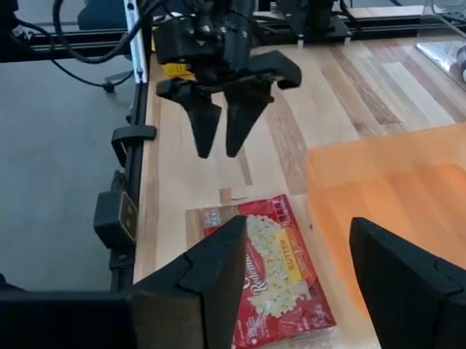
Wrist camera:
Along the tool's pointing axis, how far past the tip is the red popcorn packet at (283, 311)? Around 0.132 meters
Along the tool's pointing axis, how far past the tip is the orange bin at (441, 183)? Around 0.300 meters
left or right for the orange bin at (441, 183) Right
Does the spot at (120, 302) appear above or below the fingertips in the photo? Below
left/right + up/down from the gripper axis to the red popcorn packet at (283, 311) 0.002 meters right, 0.163 meters down
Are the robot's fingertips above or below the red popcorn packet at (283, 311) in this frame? Above
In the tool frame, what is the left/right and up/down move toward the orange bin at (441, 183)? 0.222 meters right, 0.103 meters down
